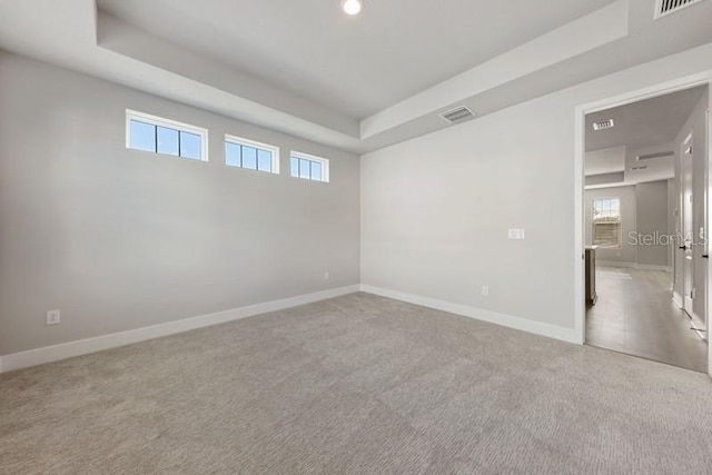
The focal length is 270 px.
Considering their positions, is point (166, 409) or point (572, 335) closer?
point (166, 409)

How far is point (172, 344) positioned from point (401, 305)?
10.2 feet

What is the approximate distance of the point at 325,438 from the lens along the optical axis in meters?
1.60

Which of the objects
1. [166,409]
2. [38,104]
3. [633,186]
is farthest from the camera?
[633,186]

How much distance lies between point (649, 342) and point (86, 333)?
591 cm

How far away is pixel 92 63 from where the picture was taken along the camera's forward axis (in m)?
2.55

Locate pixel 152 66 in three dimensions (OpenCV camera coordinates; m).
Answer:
(-1.94, -1.63, 2.57)

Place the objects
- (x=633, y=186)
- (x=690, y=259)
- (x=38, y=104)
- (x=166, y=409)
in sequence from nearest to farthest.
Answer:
(x=166, y=409), (x=38, y=104), (x=690, y=259), (x=633, y=186)

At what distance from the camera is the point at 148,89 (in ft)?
9.80

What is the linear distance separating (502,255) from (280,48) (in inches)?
139

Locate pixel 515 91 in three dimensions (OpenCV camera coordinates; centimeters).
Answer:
(179, -163, 302)

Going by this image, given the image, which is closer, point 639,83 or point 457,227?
point 639,83

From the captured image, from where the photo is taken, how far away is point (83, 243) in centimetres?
272

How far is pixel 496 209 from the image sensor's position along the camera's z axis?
141 inches

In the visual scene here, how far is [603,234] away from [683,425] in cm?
968

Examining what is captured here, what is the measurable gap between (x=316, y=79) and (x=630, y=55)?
10.1 ft

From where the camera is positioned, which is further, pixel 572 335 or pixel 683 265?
pixel 683 265

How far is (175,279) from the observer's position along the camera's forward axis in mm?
3270

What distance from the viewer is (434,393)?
204 centimetres

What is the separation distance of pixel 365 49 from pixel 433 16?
71 centimetres

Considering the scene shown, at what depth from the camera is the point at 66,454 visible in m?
1.48

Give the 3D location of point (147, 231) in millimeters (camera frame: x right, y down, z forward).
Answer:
(-2382, -64, 3076)

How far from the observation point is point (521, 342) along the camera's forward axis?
2.94 m
